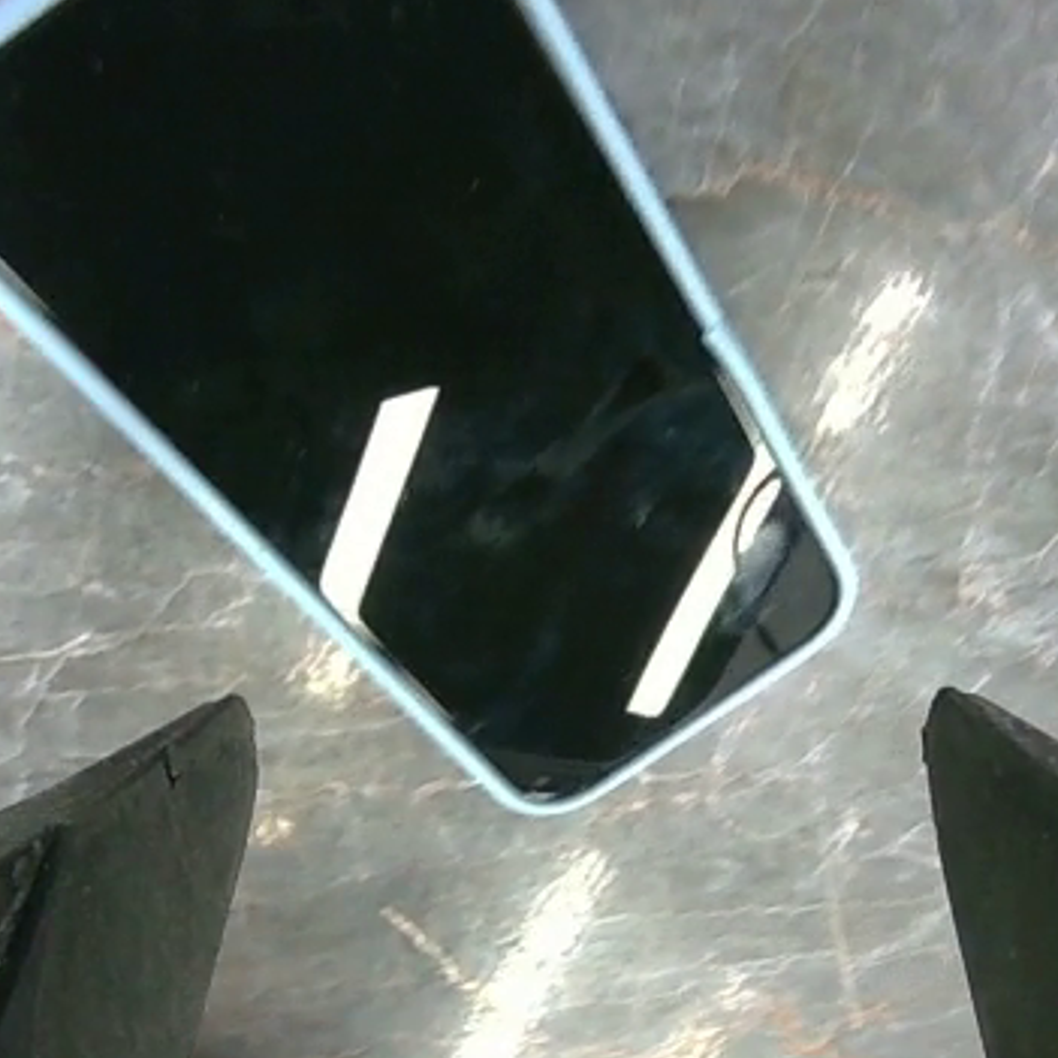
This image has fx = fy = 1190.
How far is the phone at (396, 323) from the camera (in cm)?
15.9
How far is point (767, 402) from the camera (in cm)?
18.2
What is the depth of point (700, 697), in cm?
21.2
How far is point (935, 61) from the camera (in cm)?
17.1
